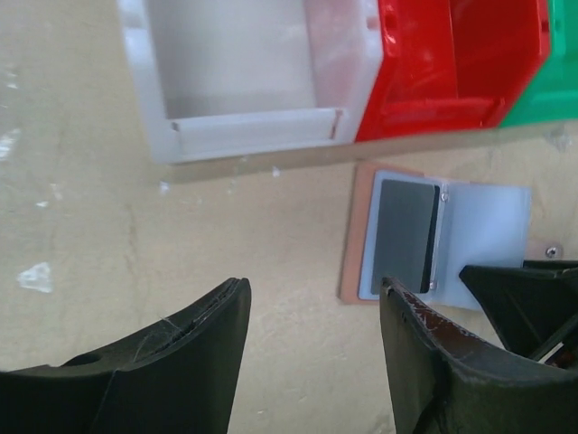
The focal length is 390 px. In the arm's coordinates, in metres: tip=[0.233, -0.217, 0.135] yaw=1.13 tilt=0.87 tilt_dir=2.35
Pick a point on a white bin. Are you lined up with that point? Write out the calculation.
White bin: at (255, 70)
Going straight down, the gripper lands at: (251, 251)
Gap right in the picture: about 0.000 m
Gap up in the picture: about 0.119 m
Picture right, in the arm's axes = (cos(yaw), sin(yaw)) = (cos(1.13), sin(1.13)) = (0.427, 0.904)
Picture up, in the arm's axes = (-sin(yaw), cos(yaw)) = (-0.904, 0.427)
Move = gap right * picture right + gap up * picture up = 0.000 * (0.427, 0.904) + 0.119 * (-0.904, 0.427) = (-0.108, 0.051) m
New position = tip + move = (0.233, -0.217) + (-0.108, 0.051) = (0.125, -0.166) m
Distance to move = sqrt((-0.108)^2 + 0.051^2) = 0.119 m
Lined up (within 0.02 m)? 0.119 >= 0.02, so no
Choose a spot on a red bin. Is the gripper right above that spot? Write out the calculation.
Red bin: at (467, 47)
Going straight down, the gripper lands at: (251, 251)
Gap right in the picture: about 0.157 m
Gap up in the picture: about 0.152 m
Picture right, in the arm's axes = (cos(yaw), sin(yaw)) = (cos(1.13), sin(1.13)) = (0.427, 0.904)
Picture up, in the arm's axes = (-sin(yaw), cos(yaw)) = (-0.904, 0.427)
Move = gap right * picture right + gap up * picture up = 0.157 * (0.427, 0.904) + 0.152 * (-0.904, 0.427) = (-0.070, 0.207) m
New position = tip + move = (0.233, -0.217) + (-0.070, 0.207) = (0.163, -0.010) m
Distance to move = sqrt((-0.070)^2 + 0.207^2) = 0.219 m
Lined up (within 0.02 m)? 0.219 >= 0.02, so no
